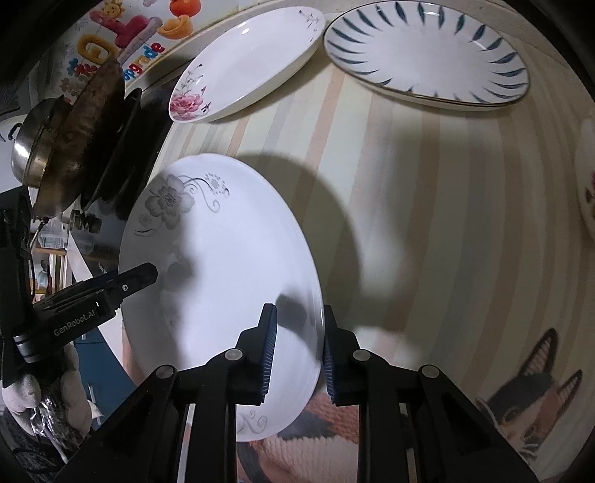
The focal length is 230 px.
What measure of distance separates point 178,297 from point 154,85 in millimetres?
521

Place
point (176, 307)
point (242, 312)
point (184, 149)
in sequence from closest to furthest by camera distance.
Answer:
point (242, 312)
point (176, 307)
point (184, 149)

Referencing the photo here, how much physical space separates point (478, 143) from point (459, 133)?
1.5 centimetres

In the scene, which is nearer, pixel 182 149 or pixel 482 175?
pixel 482 175

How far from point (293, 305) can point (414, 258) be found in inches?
2.80

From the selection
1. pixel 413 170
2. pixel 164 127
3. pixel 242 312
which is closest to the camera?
pixel 413 170

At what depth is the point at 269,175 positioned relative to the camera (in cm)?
16.2

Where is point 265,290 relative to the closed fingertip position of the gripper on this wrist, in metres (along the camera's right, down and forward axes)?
(-0.020, -0.014, 0.006)

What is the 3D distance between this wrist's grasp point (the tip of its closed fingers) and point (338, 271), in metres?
0.034

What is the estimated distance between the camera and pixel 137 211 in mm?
151

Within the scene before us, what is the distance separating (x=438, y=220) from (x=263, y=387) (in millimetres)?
118

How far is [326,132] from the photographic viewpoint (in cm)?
14.4

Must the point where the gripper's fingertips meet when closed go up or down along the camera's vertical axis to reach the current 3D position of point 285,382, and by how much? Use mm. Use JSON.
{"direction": "down", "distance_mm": 35}

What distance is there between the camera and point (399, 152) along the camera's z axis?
0.122 meters

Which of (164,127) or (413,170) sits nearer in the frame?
(413,170)

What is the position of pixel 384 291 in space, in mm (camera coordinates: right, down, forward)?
(48, 21, 120)

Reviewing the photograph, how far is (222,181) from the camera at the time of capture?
129 millimetres

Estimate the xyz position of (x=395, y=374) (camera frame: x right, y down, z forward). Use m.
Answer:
(0.034, 0.043, 0.067)

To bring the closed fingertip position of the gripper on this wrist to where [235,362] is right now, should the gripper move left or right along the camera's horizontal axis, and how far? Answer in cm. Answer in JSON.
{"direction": "left", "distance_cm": 2.2}

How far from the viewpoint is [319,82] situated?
0.501 ft

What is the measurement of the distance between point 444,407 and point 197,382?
0.083m

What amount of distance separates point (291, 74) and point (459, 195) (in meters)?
0.164

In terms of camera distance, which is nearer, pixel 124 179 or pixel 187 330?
pixel 187 330

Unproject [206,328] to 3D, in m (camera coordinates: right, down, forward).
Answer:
(-0.067, 0.057, 0.156)

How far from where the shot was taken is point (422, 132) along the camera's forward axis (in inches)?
4.60

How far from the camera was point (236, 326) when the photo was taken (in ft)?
0.480

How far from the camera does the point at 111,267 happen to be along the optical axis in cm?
26.3
